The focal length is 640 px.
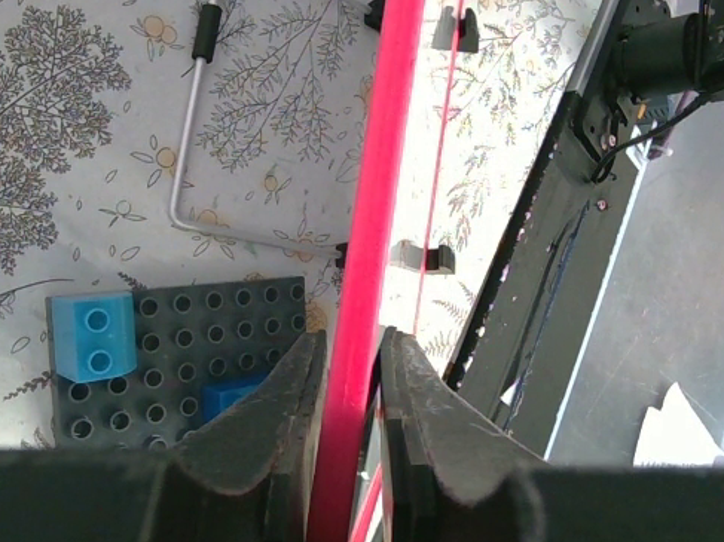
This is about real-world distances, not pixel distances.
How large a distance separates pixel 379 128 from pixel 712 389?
75.5cm

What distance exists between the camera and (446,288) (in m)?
0.43

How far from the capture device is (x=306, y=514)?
9.3 centimetres

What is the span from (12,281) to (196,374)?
8.9 centimetres

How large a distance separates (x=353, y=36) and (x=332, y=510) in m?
0.33

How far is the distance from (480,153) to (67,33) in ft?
0.90

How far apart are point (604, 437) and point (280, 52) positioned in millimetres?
434

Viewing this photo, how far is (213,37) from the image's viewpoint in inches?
12.19

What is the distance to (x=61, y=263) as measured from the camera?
0.27 meters

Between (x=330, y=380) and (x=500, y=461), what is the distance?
3.4 cm

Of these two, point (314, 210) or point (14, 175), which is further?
point (314, 210)

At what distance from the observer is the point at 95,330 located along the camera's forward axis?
0.25m

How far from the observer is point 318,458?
0.325 ft

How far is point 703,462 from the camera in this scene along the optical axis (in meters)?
0.70

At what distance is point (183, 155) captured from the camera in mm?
305

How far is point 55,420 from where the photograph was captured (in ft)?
0.88

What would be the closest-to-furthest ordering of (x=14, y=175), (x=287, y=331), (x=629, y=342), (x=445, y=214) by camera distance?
1. (x=14, y=175)
2. (x=287, y=331)
3. (x=445, y=214)
4. (x=629, y=342)

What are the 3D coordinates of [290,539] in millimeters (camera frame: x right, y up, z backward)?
(-8, -31, -73)

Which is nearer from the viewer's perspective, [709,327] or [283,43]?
[283,43]

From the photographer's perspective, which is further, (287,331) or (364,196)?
(287,331)

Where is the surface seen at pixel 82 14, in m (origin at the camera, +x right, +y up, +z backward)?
(-0.121, 0.111, -0.275)

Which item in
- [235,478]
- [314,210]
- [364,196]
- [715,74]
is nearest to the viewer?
[235,478]

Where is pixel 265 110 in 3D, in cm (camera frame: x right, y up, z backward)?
(-5.1, 8.4, -33.6)
